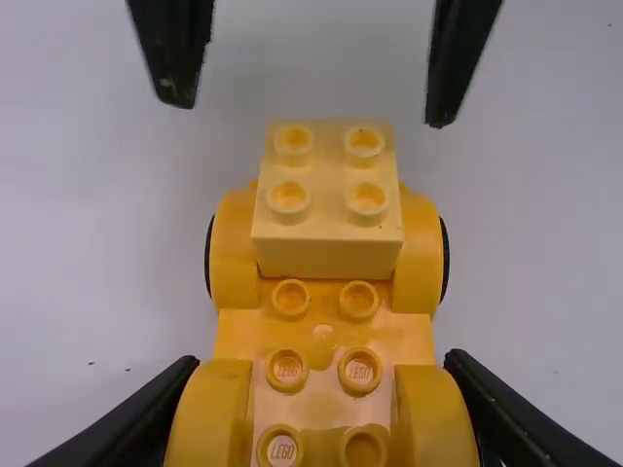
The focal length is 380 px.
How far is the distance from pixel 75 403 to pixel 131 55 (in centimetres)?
15.6

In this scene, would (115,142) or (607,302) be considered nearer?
(607,302)

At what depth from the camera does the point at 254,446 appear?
0.259 feet

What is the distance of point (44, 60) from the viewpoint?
17.9cm

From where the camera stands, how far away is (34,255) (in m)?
0.12

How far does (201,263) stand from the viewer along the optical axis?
0.404ft

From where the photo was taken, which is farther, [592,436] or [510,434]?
[592,436]

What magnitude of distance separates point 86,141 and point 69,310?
73 mm

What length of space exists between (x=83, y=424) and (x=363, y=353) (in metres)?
0.08

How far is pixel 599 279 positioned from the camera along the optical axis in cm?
12.0

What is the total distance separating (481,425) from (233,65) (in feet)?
0.56

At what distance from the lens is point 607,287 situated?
0.390 feet

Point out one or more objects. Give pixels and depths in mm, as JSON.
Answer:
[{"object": "round bumps", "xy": [360, 372], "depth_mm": 85}]

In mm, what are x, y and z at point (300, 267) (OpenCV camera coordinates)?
(-5, 7, 88)

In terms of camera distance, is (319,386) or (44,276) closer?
(319,386)

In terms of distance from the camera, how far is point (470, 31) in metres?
0.07

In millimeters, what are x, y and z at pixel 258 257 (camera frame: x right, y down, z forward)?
(-14, 5, 86)

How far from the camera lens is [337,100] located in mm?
164
